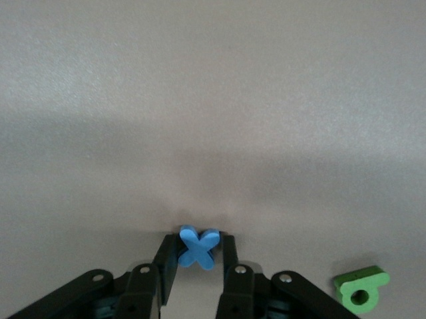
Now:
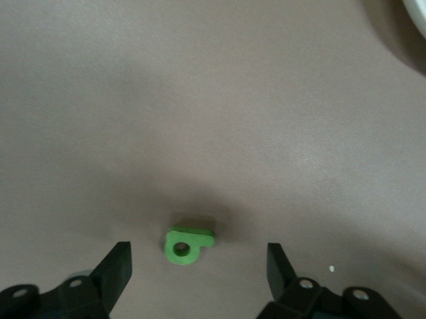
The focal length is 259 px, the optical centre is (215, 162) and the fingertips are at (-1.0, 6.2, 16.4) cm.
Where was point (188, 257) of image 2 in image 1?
[369, 302]
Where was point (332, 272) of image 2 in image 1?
out of view
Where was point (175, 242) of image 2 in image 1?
[351, 293]
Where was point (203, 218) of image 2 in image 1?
[362, 256]
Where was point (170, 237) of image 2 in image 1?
[344, 290]
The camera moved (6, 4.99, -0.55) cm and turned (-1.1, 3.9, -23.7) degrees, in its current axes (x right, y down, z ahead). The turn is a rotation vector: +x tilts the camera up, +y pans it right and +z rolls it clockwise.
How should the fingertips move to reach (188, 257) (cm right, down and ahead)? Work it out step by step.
Match in image 1: (369, 302)
Lens distortion: small
With the camera's turn undone = (369, 302) rotated by (1.1, -3.9, 23.7) degrees = (281, 336)
Parallax in x = 281 - 188 = 93 px
Pixels from centre = 281 - 215 = 66 px
Depth = (focal length * move right - pixels from centre * move ahead) / parallax = (259 * 6 - 66 * (-0.55)) / 93 = (1554 - (-36.3)) / 93 = 1590.3 / 93 = 17.1 cm
Right of the camera = (x - centre x) * depth / focal length = (188 - 215) * 17.1 / 259 = -1.8 cm
Down from the camera = (y - centre y) * depth / focal length = (257 - 162) * 17.1 / 259 = 6.3 cm
From the fingertips = (right, down, depth) - fingertips = (-1.8, 6.3, 17.1) - (-1.0, 6.2, 16.4) = (-0.8, 0.1, 0.7) cm
Would closing now pinch that exact spot? maybe
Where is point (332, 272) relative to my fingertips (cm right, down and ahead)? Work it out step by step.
Match in image 1: out of view, so can't triangulate
Depth ~ 18.6 cm
Right of the camera = (x - centre x) * depth / focal length = (332 - 215) * 18.6 / 259 = 8.4 cm
Down from the camera = (y - centre y) * depth / focal length = (272 - 162) * 18.6 / 259 = 7.9 cm
From the fingertips = (right, down, depth) - fingertips = (8.4, 7.9, 18.6) - (-1.0, 6.2, 16.4) = (9.4, 1.7, 2.2) cm
Would closing now pinch that exact spot? no
